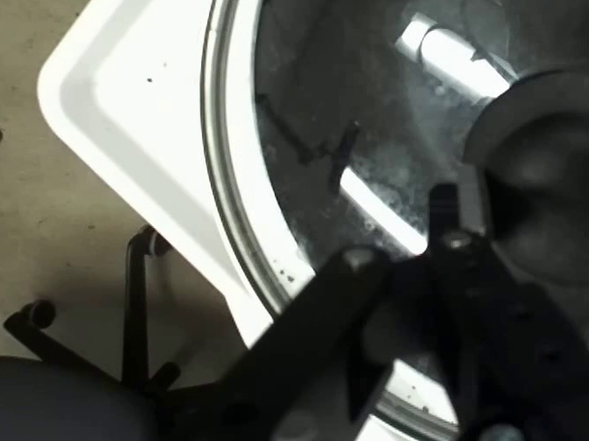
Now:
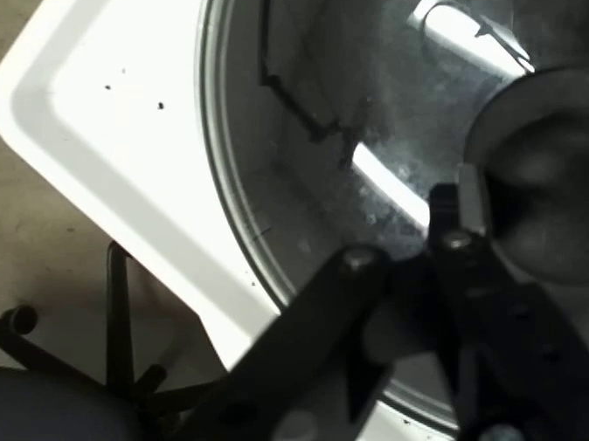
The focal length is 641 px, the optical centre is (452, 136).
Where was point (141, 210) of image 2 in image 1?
[176, 198]
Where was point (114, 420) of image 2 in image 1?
[130, 413]
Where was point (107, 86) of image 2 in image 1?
[148, 79]
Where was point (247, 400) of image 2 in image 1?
on the gripper
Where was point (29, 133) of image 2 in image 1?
[75, 121]
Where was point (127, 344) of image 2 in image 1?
[143, 340]
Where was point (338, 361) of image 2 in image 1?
on the gripper
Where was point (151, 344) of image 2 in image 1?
[165, 342]
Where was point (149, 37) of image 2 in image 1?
[191, 33]
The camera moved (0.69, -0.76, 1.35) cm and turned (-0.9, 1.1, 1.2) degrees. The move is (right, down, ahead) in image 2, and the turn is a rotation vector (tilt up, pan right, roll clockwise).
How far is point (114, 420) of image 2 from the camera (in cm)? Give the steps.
In image 1: (130, 413)
Lens distortion: small
Without the rotation = (130, 413) rotated by (0.9, -1.1, -1.2) degrees = (122, 411)
Disparity in y = 411 - 420 = -9 px, too small to triangulate
Depth by eye: about 93.2 cm
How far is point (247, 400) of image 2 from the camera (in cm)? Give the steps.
In image 1: it moves with the camera, so can't triangulate
Depth by eye: about 8.5 cm
